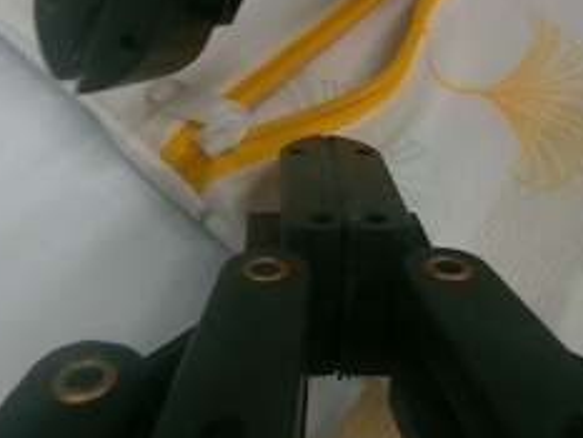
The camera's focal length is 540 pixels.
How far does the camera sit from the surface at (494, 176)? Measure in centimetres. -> 11.6 centimetres
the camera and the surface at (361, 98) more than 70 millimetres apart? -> Yes
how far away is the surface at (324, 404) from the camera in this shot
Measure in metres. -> 0.086 metres
